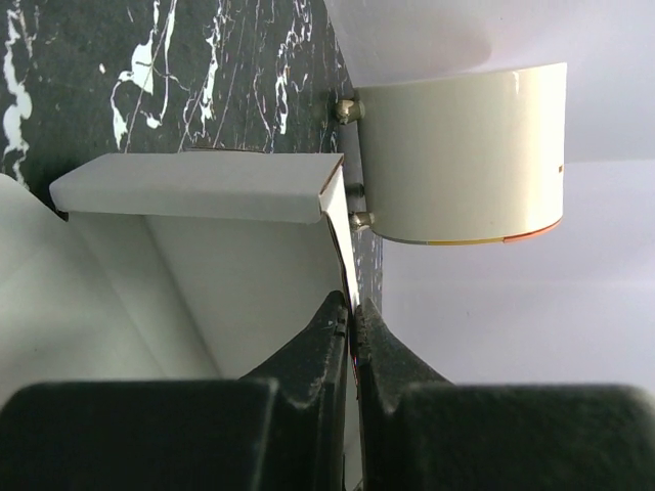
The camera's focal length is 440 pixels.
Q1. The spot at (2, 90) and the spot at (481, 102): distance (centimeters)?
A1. 38.5 centimeters.

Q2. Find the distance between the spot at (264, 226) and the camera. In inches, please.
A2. 5.5 inches.

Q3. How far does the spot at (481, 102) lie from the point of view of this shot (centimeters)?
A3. 41.2 centimeters.

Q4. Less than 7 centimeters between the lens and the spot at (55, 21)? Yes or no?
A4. No.

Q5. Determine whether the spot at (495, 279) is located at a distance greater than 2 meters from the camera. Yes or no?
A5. No.

